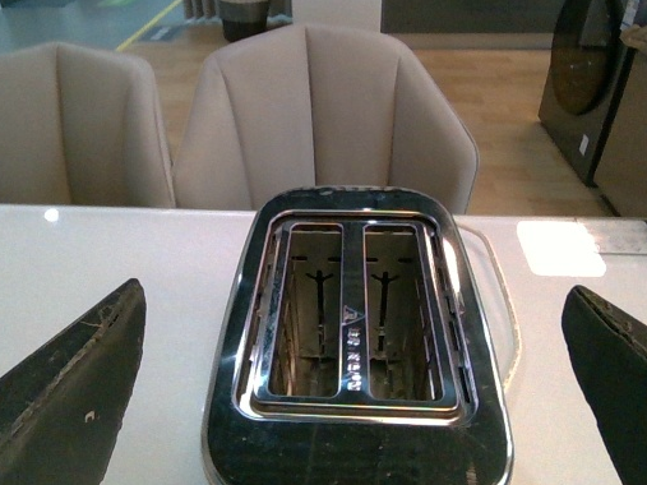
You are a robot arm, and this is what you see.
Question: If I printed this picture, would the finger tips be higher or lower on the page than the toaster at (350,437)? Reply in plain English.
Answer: The finger tips are higher in the picture.

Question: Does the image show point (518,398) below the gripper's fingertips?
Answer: Yes.

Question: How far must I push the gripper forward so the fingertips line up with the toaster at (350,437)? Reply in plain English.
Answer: The approach depth from the fingertips to the toaster at (350,437) is about 0.068 meters.

